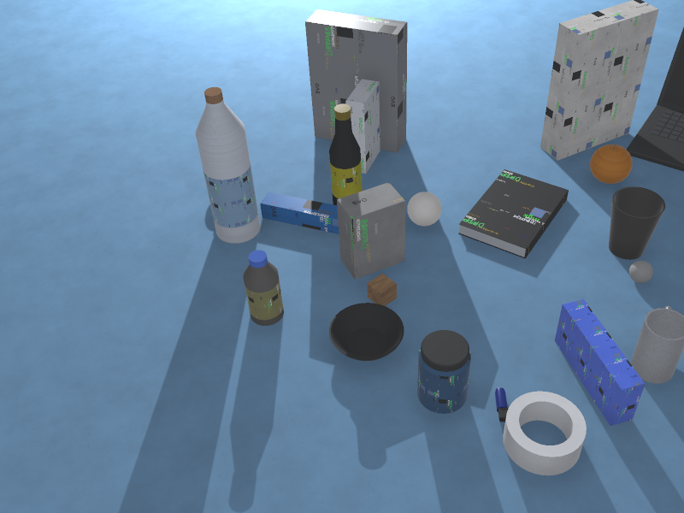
**Question:** Which is farther away in this picture, the cup at (632, 228) or the box at (598, 362)?
**Answer:** The cup

**Question:** closest to cam between the surface at (268, 252) and the bottle at (262, 290)?
**Answer:** The bottle at (262, 290)

**Question:** Is it the surface at (511, 172) or the surface at (46, 459) that's closer to the camera?
**Answer:** The surface at (46, 459)

**Question:** At what distance from the camera does the surface at (380, 188) appear?
**Answer:** Approx. 1.36 m

**Question:** what depth is the book at (513, 213) at
**Answer:** Approx. 1.48 m

**Question:** Depth reading at the surface at (526, 73)?
**Answer:** Approx. 1.91 m

**Question:** I want to know how far the surface at (26, 150) is from the camera.
**Answer:** Approx. 1.77 m

